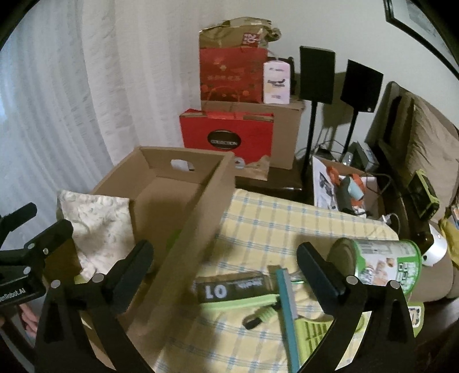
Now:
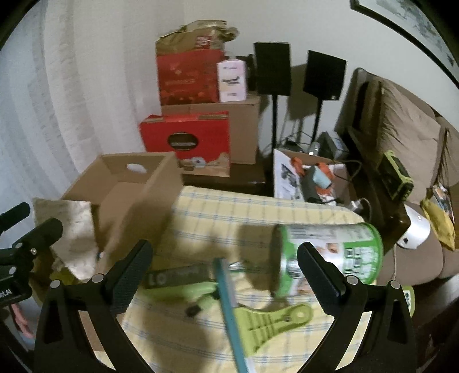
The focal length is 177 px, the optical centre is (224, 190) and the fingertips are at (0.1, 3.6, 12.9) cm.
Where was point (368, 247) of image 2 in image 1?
[413, 262]
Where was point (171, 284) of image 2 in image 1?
[232, 297]
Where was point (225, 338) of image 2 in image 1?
[282, 348]
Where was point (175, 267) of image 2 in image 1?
[235, 279]
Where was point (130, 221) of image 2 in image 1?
[187, 225]
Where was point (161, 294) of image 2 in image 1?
[219, 308]
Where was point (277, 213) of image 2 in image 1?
[329, 224]
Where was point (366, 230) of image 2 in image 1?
[411, 247]
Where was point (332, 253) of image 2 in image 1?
[389, 267]
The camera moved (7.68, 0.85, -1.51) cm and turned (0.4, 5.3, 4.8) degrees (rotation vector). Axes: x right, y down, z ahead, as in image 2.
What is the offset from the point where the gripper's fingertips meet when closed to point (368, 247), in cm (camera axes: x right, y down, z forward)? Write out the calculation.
Match in image 1: (413, 262)
Lens distortion: too large to triangulate
Depth ≈ 15.4 cm
Right of the camera ≈ 17.6 cm
Down from the camera ≈ 6.9 cm
From the fingertips = (right, down, depth) - fingertips = (17.6, 6.9, 15.4) - (0.1, 3.6, 12.9) = (17.5, 3.3, 2.5) cm
Is that point where the fingertips would close? no
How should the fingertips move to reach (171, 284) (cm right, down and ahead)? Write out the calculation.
Match in image 1: (232, 297)
Lens distortion: too large to triangulate
Depth ≈ 21.3 cm
Right of the camera ≈ -7.3 cm
Down from the camera ≈ 13.0 cm
From the fingertips = (right, down, depth) - fingertips = (-7.3, 13.0, 21.3) - (0.1, 3.6, 12.9) = (-7.4, 9.4, 8.4) cm
Is that point where the fingertips would close? no
